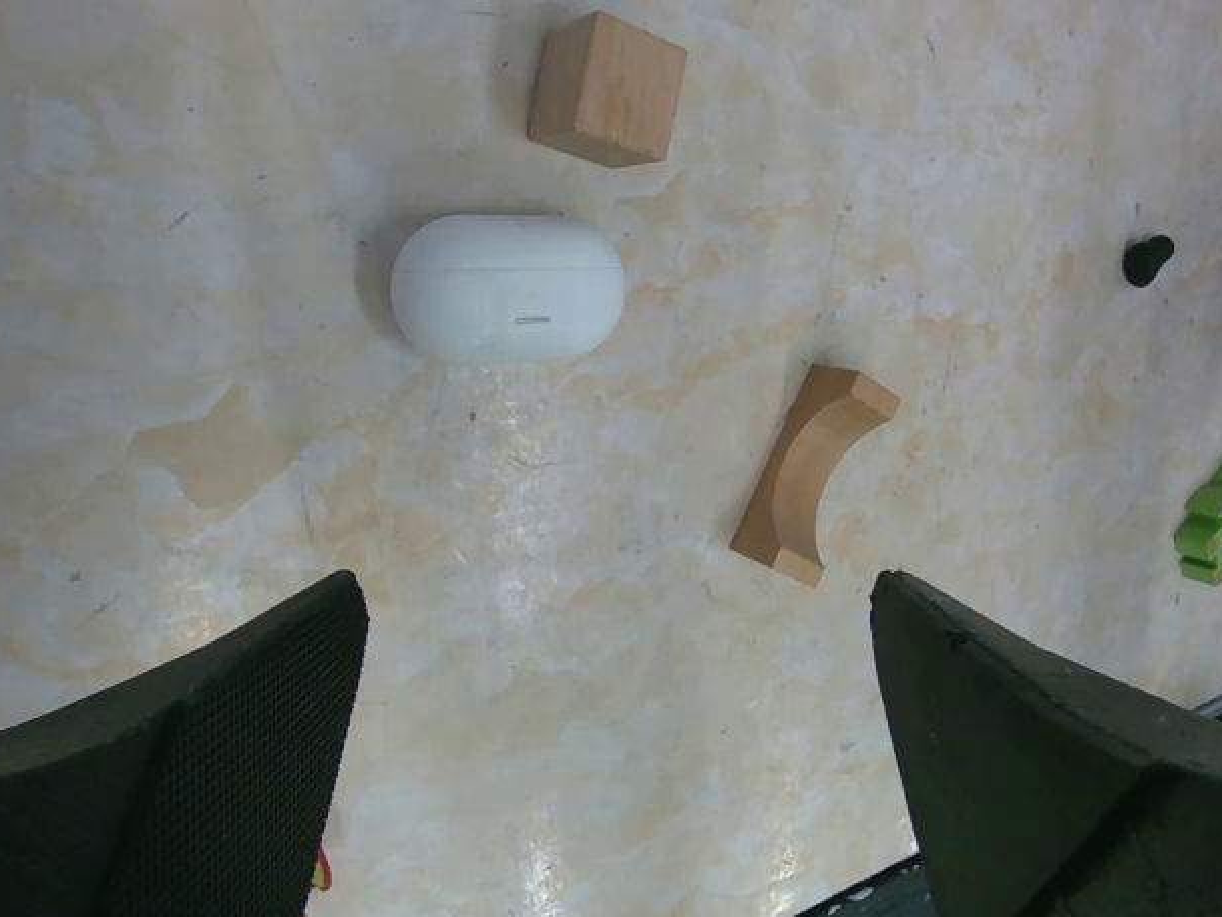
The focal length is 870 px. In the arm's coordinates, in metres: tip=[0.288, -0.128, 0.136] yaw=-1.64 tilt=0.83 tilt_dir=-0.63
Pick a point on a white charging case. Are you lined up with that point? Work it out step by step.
White charging case: pixel (507, 280)
Where the gripper would land if lowered vertically: (406, 480)
Offset right in the picture ~ 0.021 m
Offset up in the picture ~ 0.056 m
Picture right, in the arm's axes = (cos(yaw), sin(yaw)) = (cos(-1.64), sin(-1.64)) = (-0.069, -0.998)
Picture up, in the arm's axes = (-sin(yaw), cos(yaw)) = (0.998, -0.069)
Move = offset right * picture right + offset up * picture up = 0.021 * (-0.069, -0.998) + 0.056 * (0.998, -0.069) = (0.054, -0.025) m
Target = tip + move = (0.288, -0.128) + (0.054, -0.025) = (0.342, -0.153) m
Length of the move = sqrt(0.054**2 + (-0.025)**2) = 0.060 m
Lined up (within 0.02 m)? 0.060 >= 0.02, so no
